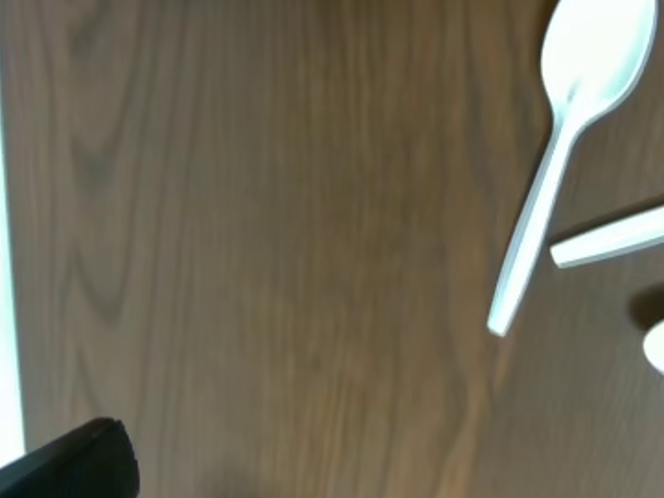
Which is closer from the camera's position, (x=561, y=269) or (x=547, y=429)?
(x=561, y=269)

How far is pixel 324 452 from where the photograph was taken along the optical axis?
35.3 cm

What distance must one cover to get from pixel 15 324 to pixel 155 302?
0.15m

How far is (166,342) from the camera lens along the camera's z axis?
39.4 centimetres

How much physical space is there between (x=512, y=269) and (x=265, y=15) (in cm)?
16.8

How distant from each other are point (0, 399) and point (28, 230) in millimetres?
141

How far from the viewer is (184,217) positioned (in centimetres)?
35.6

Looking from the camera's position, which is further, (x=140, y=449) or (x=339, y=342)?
(x=140, y=449)

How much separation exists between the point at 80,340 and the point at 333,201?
9.49 inches

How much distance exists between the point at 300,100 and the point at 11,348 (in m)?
0.32

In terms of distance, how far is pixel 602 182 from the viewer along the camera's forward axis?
233mm

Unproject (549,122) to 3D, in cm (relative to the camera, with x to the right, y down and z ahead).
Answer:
(8.9, -5.2, 23.7)

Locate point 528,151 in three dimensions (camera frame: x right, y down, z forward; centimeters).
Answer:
(8.3, -4.1, 24.5)

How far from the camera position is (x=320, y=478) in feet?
1.19

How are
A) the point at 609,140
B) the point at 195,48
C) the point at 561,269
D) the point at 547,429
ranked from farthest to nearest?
1. the point at 195,48
2. the point at 547,429
3. the point at 561,269
4. the point at 609,140

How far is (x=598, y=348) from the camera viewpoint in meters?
0.25

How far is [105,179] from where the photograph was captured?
37.8cm

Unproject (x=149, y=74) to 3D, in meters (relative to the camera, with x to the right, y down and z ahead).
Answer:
(-0.098, -0.095, 0.338)

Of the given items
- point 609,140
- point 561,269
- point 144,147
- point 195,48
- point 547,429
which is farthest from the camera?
point 144,147

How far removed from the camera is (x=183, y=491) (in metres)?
0.43

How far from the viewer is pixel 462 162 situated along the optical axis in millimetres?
261

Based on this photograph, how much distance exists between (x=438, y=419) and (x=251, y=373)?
0.12 metres

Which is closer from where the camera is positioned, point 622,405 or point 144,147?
point 622,405
